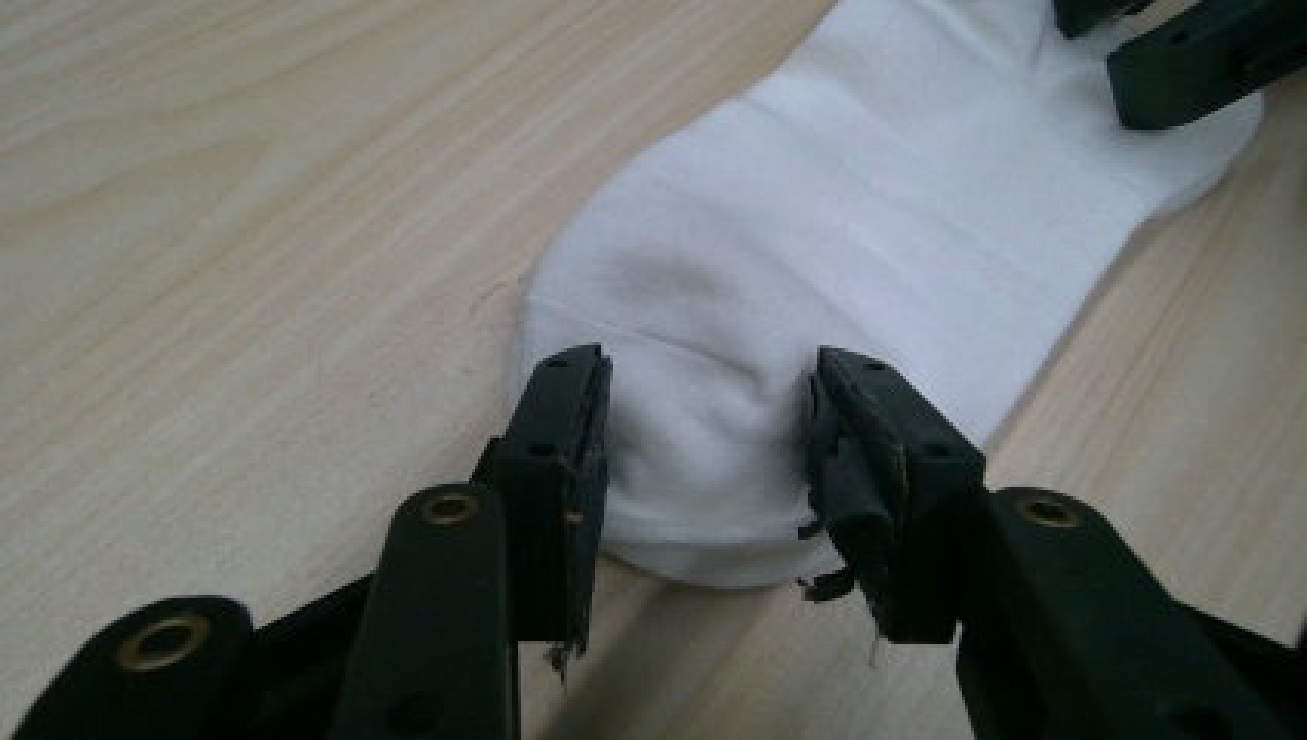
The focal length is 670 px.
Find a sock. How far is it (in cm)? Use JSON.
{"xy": [892, 208], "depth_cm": 13.1}
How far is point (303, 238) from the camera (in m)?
0.127
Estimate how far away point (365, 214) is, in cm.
13.1
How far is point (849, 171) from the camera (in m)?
0.134
